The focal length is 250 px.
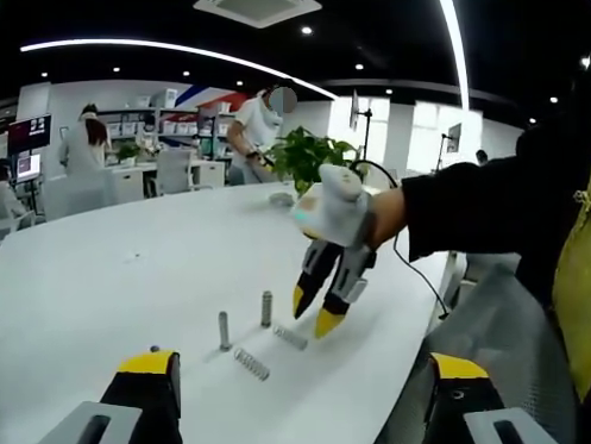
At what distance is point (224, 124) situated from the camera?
5243mm

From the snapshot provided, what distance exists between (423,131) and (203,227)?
5.147 m

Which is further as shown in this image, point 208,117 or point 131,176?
point 208,117

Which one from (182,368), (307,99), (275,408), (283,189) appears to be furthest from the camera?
(307,99)

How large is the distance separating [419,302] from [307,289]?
263 mm

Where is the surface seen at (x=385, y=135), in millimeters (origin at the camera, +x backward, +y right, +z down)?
(-4994, 1932, -1918)

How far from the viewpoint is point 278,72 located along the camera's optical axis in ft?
14.426

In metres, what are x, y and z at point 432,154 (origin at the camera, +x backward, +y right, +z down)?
(-4.425, 2.736, -1.423)

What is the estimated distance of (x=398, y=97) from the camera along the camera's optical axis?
467.0cm

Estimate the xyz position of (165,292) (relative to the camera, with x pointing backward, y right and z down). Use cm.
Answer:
(-39.8, -23.5, 12.2)

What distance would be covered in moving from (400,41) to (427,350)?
3.862 meters

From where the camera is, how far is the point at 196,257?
21.39 inches

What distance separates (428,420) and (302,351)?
0.270 meters

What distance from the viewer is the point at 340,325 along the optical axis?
1.190ft

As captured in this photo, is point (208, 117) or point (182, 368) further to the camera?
point (208, 117)

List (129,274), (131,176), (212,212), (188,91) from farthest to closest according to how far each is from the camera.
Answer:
1. (188,91)
2. (131,176)
3. (212,212)
4. (129,274)

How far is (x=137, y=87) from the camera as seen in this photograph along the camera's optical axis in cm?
397.8

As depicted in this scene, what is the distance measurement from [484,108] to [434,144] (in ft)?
4.564

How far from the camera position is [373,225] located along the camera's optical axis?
0.269m

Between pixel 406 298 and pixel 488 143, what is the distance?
501.9 cm

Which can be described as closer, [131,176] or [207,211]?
[207,211]

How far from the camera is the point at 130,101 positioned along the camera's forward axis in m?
3.990

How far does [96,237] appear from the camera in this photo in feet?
1.914
